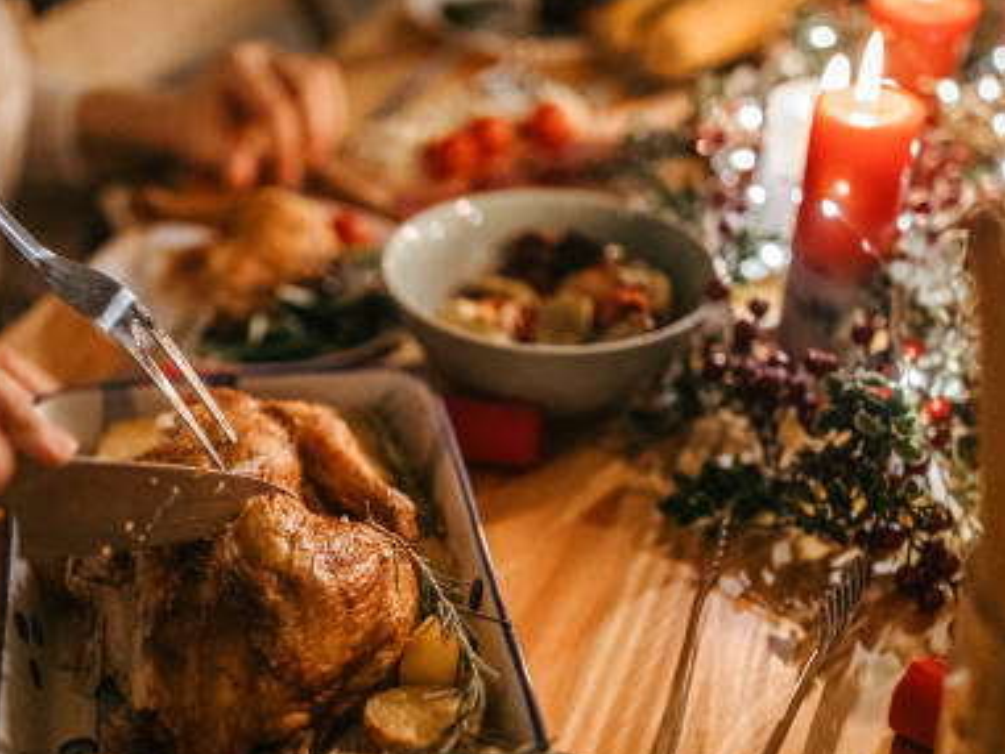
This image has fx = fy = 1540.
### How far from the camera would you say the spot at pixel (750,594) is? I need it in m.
0.764 meters

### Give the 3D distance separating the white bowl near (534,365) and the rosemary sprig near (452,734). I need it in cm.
27.4 centimeters

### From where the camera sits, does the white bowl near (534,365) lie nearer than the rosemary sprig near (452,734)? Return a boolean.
false

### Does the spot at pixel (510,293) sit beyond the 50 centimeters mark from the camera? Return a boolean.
true

